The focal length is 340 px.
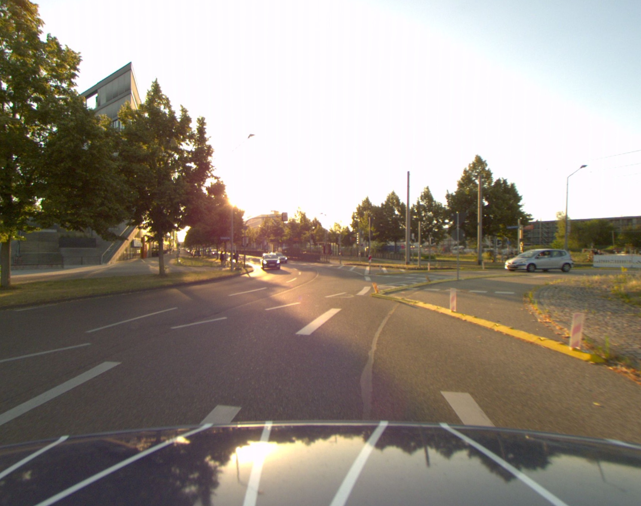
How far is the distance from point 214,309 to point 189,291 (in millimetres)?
5298

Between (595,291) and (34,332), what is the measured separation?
628 inches

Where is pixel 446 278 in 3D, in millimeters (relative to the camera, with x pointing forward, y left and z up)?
(19197, -6421, -1361)

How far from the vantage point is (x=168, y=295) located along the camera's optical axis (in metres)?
12.8

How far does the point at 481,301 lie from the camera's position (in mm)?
11186

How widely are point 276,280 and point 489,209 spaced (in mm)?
39995

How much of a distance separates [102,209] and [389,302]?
12.2 m

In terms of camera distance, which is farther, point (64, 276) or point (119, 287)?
point (64, 276)

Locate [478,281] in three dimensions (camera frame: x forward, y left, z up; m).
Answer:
(17.46, -7.23, -1.37)

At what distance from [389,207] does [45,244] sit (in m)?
56.0

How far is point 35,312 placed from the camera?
878cm

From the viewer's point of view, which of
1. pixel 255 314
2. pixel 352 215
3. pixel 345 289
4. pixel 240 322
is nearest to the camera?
pixel 240 322

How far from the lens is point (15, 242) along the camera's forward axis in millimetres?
12669

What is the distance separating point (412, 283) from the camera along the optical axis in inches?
667

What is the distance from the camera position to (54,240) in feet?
122

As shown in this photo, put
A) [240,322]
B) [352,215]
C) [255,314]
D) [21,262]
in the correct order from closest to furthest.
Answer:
[240,322] → [255,314] → [21,262] → [352,215]

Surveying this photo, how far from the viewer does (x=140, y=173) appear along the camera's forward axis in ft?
56.6

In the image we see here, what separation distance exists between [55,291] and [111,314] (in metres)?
8.76

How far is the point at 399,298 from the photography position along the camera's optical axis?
11.6 m

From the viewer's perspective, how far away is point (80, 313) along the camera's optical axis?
28.5 ft

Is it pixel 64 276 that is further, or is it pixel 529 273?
pixel 529 273

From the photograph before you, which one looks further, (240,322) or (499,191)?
(499,191)

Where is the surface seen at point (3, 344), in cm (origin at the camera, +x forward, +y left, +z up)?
(558, 599, -173)
